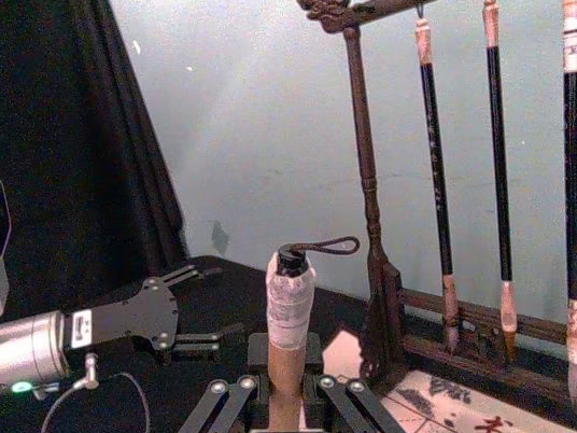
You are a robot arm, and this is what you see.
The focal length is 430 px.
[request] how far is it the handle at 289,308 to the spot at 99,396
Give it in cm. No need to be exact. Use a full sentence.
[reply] The distance separating the handle at 289,308 and the spot at 99,396 is roughly 48 cm.
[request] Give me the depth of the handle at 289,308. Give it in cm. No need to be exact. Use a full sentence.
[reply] In this image, the depth of the handle at 289,308 is roughly 12 cm.
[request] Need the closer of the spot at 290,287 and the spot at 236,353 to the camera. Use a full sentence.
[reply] In the comparison between the spot at 290,287 and the spot at 236,353, the closer to the camera is the spot at 290,287.
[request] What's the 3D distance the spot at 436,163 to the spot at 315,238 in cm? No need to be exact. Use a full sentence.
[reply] In the real scene, the spot at 436,163 and the spot at 315,238 are separated by 35 cm, point to point.
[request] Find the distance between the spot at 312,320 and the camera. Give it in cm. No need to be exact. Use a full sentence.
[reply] The distance from the camera to the spot at 312,320 is 57 cm.
